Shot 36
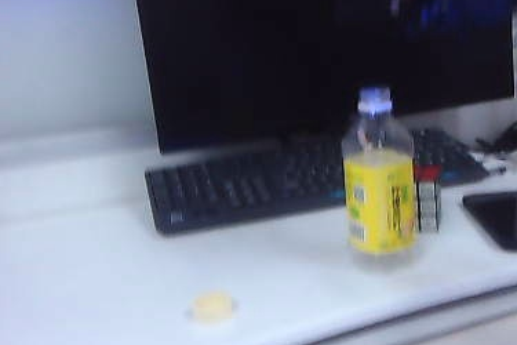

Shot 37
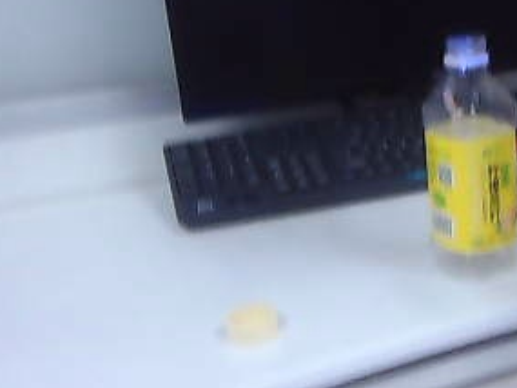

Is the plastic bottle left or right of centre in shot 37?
Right.
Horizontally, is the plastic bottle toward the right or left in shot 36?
Right.
